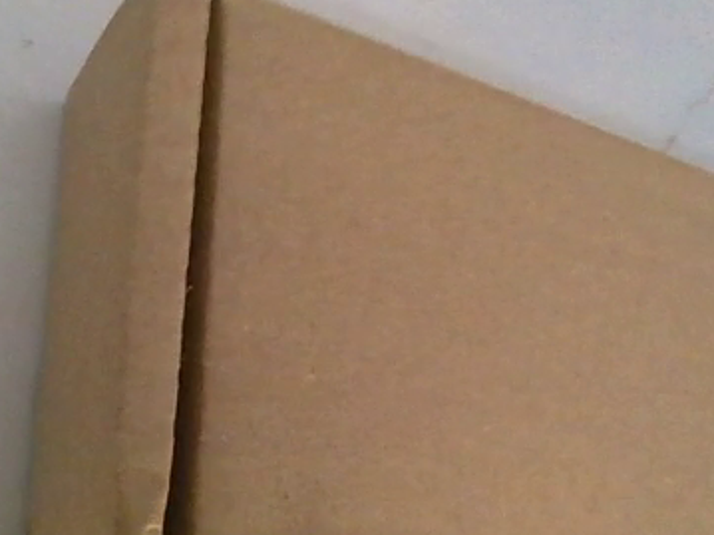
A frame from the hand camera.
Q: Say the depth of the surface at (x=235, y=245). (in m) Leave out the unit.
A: 0.105
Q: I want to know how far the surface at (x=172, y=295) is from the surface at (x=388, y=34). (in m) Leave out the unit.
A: 0.124
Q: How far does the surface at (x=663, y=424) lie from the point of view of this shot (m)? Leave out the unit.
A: 0.159
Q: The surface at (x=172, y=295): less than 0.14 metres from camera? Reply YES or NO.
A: YES
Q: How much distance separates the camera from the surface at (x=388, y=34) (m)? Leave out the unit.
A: 0.201
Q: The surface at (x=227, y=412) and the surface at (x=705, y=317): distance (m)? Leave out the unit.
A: 0.115
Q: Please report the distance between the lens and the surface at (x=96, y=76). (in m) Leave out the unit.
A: 0.128
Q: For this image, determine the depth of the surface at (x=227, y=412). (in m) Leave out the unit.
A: 0.101
